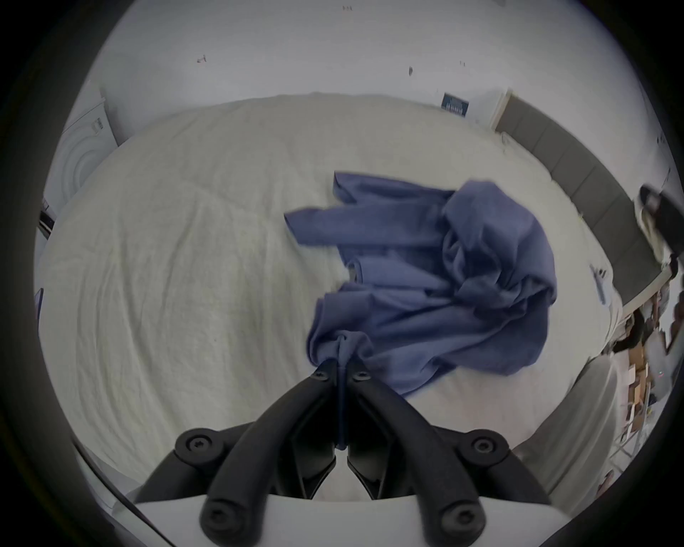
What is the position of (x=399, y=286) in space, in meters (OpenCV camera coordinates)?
(0.053, 0.011, 0.181)

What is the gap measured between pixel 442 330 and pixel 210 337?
0.688 feet

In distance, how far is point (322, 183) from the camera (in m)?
0.259

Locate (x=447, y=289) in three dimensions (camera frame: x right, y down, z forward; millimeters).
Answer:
(104, 15, 183)

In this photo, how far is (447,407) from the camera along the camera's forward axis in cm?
14.5

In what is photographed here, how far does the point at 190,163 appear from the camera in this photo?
0.889 ft

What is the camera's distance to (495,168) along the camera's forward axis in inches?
16.04

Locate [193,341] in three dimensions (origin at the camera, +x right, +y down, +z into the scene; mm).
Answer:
(-135, 61, 144)

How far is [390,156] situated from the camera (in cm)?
32.6

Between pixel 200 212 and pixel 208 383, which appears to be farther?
pixel 200 212

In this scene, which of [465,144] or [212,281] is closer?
[212,281]

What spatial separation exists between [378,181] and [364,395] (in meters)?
0.256

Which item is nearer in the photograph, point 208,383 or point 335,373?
point 335,373

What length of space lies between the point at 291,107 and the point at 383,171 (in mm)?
444

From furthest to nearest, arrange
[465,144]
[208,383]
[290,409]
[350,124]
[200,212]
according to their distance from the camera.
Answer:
[465,144], [350,124], [200,212], [208,383], [290,409]

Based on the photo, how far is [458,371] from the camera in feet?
0.528

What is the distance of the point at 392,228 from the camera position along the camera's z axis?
0.686 feet

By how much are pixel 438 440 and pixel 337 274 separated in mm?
163

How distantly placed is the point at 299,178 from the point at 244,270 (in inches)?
6.15

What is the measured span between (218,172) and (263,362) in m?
0.293

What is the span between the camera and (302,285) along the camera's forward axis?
0.186 metres

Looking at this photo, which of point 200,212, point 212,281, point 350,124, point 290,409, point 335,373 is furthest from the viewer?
point 350,124

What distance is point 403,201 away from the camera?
220 millimetres
